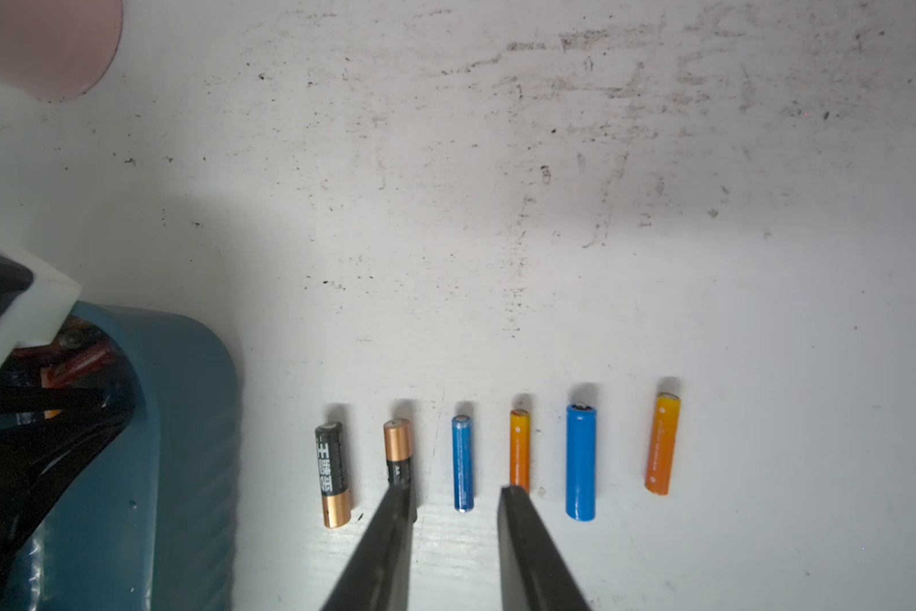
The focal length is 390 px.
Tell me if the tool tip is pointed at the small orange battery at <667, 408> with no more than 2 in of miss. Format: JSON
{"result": false}
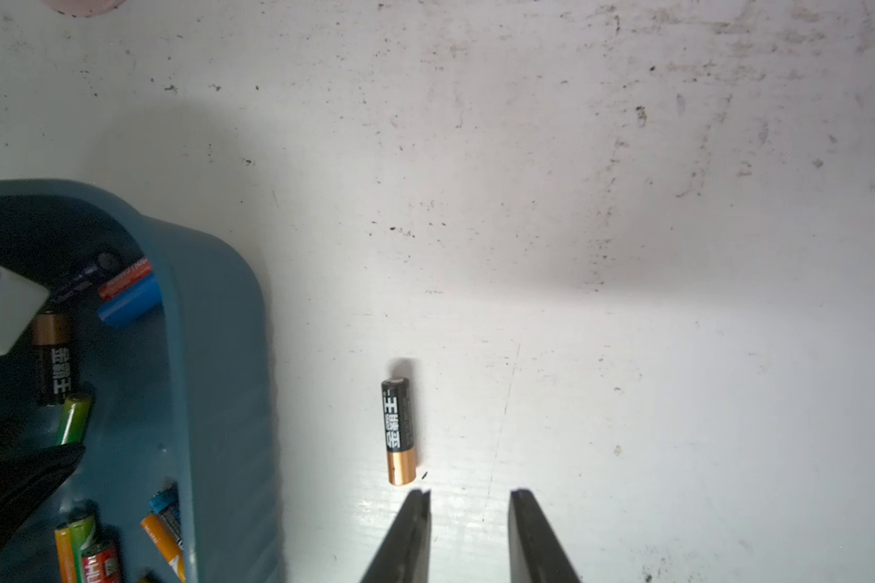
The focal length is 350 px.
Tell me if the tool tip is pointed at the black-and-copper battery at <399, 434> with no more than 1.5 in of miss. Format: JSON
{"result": false}
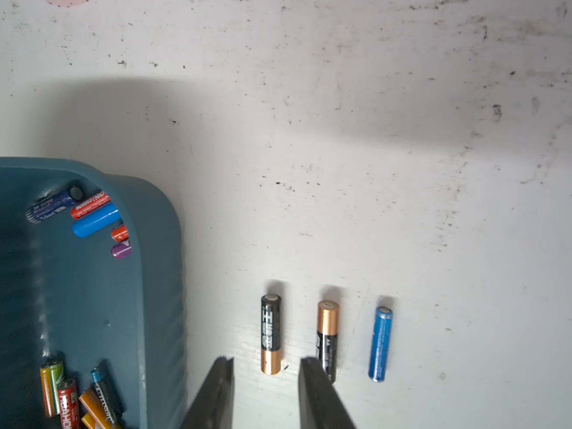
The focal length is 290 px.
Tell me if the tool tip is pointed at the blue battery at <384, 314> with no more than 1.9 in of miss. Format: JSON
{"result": false}
